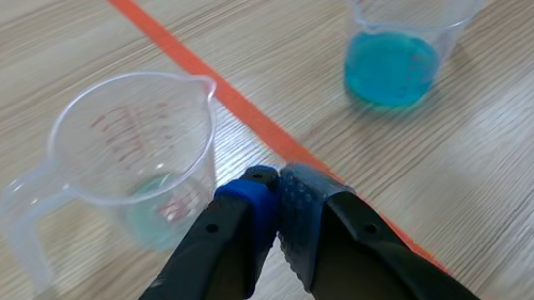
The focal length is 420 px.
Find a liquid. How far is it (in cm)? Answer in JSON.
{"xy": [390, 67], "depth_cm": 30.5}
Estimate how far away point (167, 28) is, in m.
0.427
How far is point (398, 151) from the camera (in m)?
0.322
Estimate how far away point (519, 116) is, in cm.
33.6
